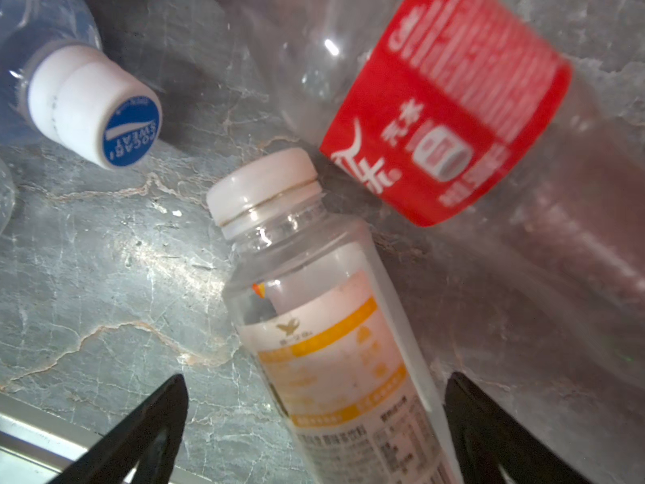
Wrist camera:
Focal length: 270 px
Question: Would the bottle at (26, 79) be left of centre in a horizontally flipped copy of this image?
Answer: No

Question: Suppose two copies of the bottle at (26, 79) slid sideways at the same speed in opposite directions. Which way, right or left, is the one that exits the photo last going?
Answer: Right

